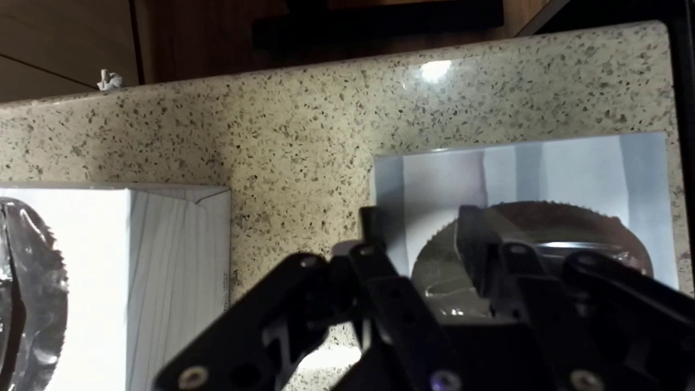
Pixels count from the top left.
How much farther from the camera is the spot at pixel (4, 81) than the spot at pixel (412, 67) in cm? Leave out the unit. 36.3
The spot at pixel (376, 151) — depth in cm? Leave out the unit. 29.5
Give me the direct distance from the spot at pixel (376, 151) to the spot at pixel (411, 131). [cm] Leave out the unit. 3.0
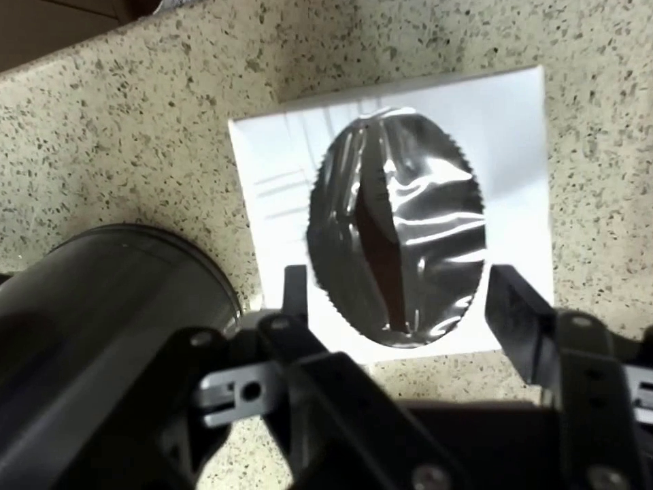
The spot at pixel (98, 410) — depth in cm? Leave out the unit. 22.1
Give me the direct distance from the spot at pixel (161, 157) to the spot at pixel (557, 56). [cm] Leave out the unit. 24.3
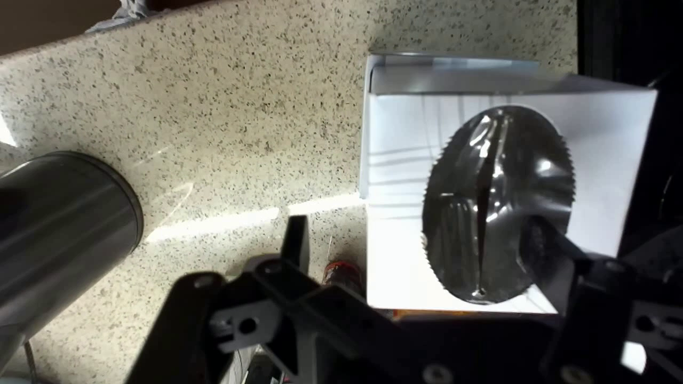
The spot at pixel (441, 242) — depth in cm? Leave out the unit. 18.1
Give me the direct distance from the spot at pixel (128, 267) to the spot at pixel (105, 326). [cm] Leave out the unit. 11.3
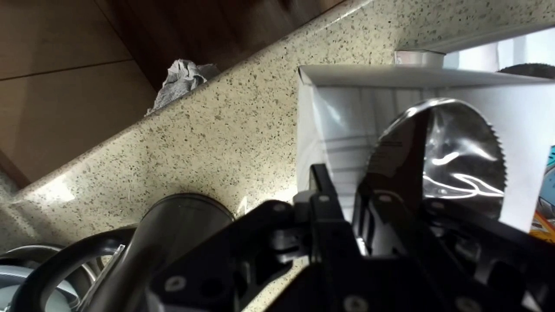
The spot at pixel (524, 243) — depth in cm? Leave out the unit. 10.1
Give me the direct distance from the spot at pixel (85, 143) to the spot at pixel (416, 22). [cm] Leave out the unit. 68.7
